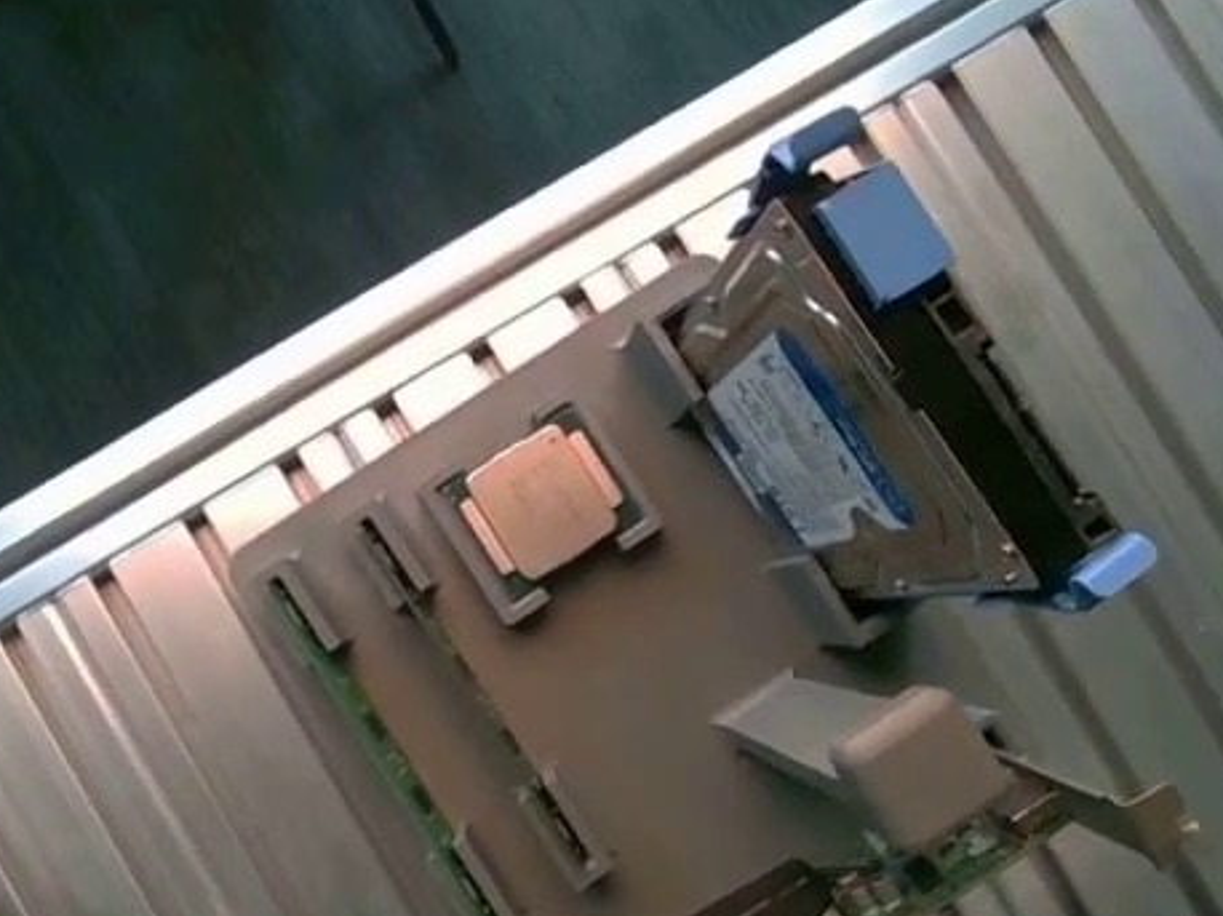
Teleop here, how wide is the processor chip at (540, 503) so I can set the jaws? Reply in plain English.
Approximately 0.050 m.
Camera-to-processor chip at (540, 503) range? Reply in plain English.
About 0.357 m.
